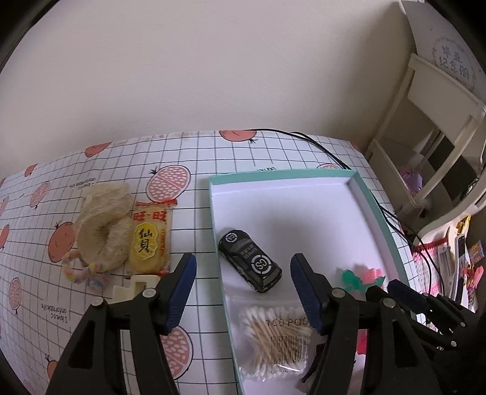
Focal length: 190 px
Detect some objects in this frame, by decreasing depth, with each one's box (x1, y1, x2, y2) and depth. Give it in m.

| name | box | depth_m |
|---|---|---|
| beige cloth | [74, 182, 133, 272] | 0.173 |
| yellow snack packet | [128, 199, 177, 274] | 0.164 |
| black toy car | [219, 229, 282, 293] | 0.160 |
| white plastic part | [109, 275, 160, 303] | 0.147 |
| cotton swab pack | [240, 306, 312, 381] | 0.127 |

